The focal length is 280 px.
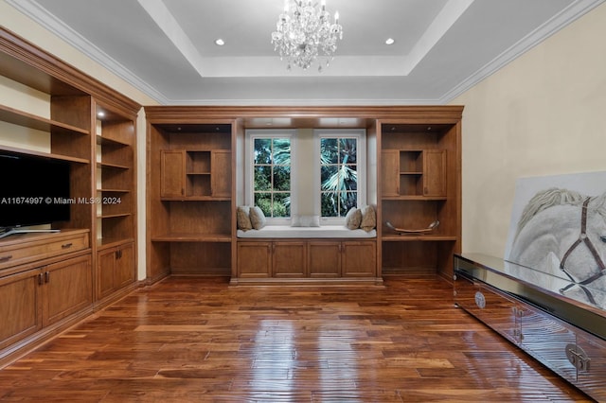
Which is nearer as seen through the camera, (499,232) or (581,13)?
(581,13)

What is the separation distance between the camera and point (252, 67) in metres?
3.70

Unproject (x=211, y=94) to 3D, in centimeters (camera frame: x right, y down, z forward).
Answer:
(-138, -163, 421)

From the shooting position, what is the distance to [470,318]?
2.84 m

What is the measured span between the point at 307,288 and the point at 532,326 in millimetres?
2392

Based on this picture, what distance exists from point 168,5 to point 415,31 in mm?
2612

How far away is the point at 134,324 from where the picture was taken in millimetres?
2727

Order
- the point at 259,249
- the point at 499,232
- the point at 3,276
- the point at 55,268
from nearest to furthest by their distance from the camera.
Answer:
the point at 3,276
the point at 55,268
the point at 499,232
the point at 259,249

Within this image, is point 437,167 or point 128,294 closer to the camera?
point 128,294

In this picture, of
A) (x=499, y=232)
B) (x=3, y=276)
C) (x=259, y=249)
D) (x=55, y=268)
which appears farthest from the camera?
(x=259, y=249)

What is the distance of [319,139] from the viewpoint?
4590 millimetres

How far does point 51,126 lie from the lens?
8.56ft

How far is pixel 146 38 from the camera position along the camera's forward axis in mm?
2801

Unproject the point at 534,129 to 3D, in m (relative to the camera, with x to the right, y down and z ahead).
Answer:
(2.24, -0.70, 2.69)

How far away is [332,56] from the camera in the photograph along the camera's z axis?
12.0 ft

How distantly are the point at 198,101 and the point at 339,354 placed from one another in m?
4.07

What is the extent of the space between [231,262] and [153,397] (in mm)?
2504

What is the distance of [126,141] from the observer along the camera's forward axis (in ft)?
11.9

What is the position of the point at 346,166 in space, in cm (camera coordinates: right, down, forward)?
(72, -58, 467)

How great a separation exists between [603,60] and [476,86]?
1565mm

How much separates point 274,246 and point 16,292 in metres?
2.56

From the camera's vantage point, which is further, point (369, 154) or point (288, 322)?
point (369, 154)

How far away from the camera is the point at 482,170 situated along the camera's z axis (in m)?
3.47
